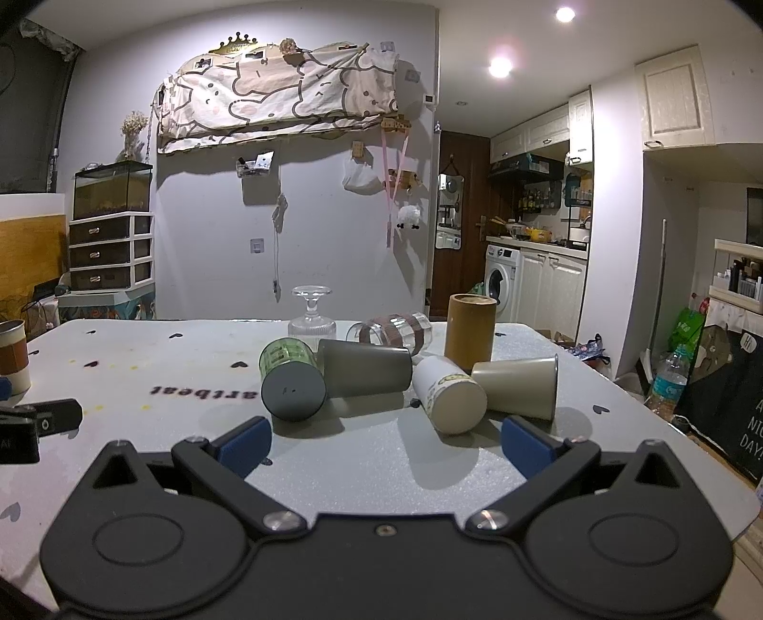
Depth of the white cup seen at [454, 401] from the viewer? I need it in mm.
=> It's roughly 344 mm from the lens.
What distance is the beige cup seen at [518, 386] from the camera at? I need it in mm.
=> Roughly 370 mm from the viewpoint.
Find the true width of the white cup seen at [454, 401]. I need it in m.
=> It measures about 0.055 m.
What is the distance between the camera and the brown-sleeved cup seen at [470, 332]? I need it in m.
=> The camera is 0.455 m from the brown-sleeved cup seen at [470, 332].
